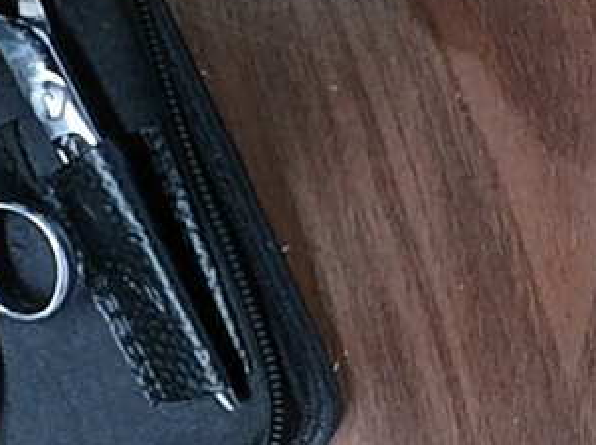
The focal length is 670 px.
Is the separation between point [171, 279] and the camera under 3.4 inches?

no

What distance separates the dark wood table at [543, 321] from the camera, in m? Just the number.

0.132

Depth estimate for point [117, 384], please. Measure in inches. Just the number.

5.3

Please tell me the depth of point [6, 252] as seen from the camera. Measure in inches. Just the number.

5.3

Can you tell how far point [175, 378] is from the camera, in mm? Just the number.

132

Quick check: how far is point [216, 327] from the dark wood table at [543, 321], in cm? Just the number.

6.7

